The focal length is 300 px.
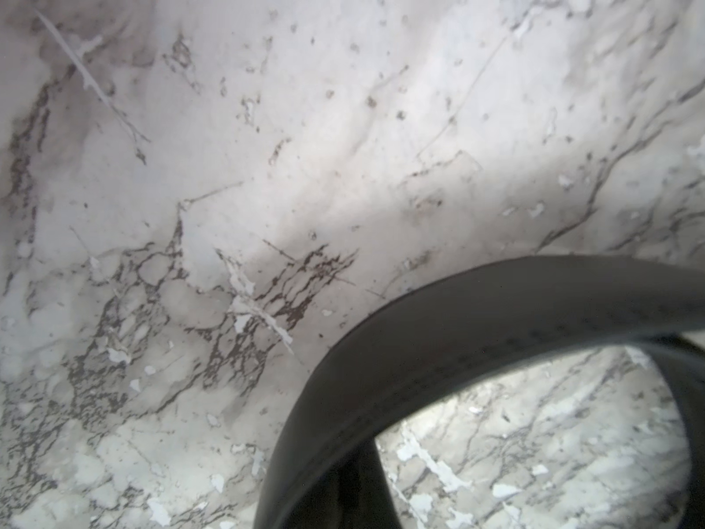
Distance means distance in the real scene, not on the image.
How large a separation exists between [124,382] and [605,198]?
0.551ft

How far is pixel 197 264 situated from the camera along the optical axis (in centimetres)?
9.6

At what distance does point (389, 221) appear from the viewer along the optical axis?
0.302 feet

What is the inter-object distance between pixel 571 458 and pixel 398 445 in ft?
0.190

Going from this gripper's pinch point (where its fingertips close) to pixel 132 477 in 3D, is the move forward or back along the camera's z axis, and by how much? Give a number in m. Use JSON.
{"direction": "forward", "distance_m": 0.018}

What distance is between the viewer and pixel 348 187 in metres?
0.090

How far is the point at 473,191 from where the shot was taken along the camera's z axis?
9.0 centimetres

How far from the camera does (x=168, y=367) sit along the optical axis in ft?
0.338

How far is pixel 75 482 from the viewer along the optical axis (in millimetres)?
114

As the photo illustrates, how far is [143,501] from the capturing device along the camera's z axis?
0.374 feet

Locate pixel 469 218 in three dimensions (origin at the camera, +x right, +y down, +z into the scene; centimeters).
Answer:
(3.5, -1.3, 9.1)

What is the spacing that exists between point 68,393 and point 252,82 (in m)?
0.127

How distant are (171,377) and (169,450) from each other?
30mm

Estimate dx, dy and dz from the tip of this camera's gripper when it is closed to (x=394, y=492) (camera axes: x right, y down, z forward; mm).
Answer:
(21, 26, 15)

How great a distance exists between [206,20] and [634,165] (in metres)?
0.126

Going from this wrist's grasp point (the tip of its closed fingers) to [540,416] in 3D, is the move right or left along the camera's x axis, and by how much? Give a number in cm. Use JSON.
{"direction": "right", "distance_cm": 6.8}

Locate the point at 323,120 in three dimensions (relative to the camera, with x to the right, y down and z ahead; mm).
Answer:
(-9, -40, 87)

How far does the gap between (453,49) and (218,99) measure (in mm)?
68

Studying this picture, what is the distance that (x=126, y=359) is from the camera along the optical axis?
0.103 m

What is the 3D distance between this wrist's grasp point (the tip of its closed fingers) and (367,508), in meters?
0.033

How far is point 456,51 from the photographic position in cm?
8.4

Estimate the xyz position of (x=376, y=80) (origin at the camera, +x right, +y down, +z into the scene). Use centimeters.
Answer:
(0.7, -4.9, 8.5)
